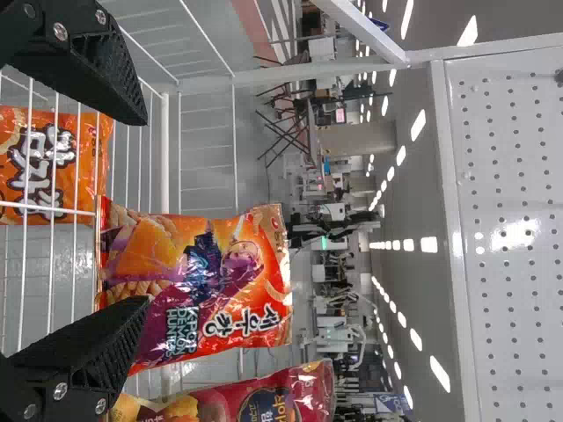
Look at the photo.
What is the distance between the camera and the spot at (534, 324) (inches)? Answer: 13.9 inches.
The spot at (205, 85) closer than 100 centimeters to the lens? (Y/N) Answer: Y
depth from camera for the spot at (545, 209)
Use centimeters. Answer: Close to 36.3 centimeters.
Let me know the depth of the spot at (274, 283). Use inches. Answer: About 15.4 inches from the camera.
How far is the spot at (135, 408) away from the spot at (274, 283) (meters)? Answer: My estimate is 0.181 meters.
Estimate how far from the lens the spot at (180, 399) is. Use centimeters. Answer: 34.7 centimeters or so.
